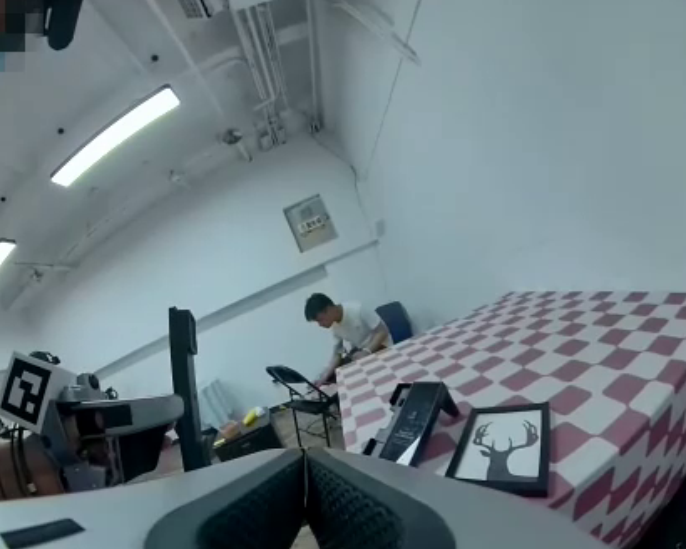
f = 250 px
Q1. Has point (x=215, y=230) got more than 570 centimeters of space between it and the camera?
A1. no

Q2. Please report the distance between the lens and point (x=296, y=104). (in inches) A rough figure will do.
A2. 105

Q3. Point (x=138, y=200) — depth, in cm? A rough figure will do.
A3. 261

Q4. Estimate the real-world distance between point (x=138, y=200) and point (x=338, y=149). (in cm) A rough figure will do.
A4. 260

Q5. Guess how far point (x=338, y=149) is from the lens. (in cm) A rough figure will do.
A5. 311

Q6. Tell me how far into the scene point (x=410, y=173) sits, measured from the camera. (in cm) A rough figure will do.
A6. 184

